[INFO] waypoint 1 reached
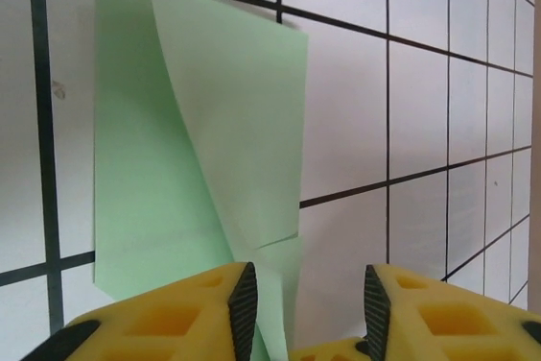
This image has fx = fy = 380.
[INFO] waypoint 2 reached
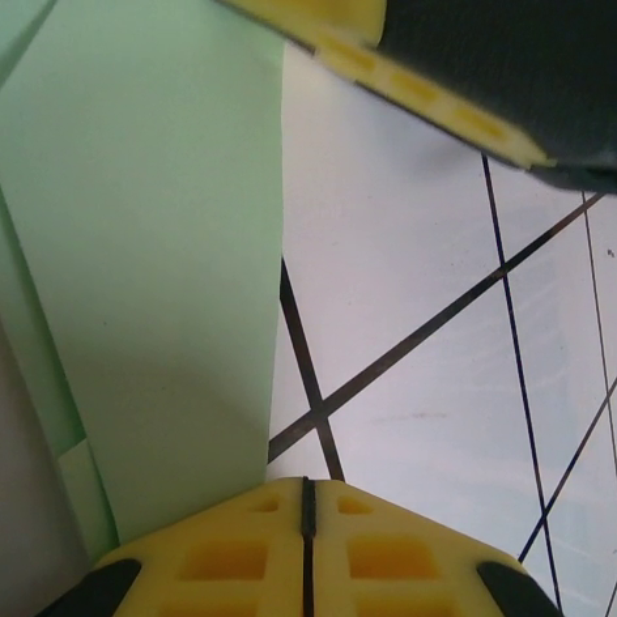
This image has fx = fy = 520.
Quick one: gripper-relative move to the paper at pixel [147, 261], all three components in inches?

Left 1.0 in, up 1.7 in, forward 0.3 in

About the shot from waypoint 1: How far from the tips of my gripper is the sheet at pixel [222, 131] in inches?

3.5 in

